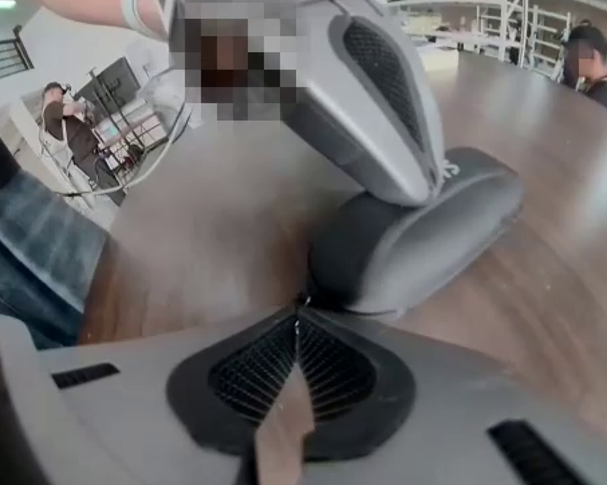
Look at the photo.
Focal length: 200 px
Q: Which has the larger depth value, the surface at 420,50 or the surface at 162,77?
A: The surface at 162,77
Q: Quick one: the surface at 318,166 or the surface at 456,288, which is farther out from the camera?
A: The surface at 318,166
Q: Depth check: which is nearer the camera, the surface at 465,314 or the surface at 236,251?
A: The surface at 465,314
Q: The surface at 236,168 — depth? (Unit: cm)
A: 26.4 cm
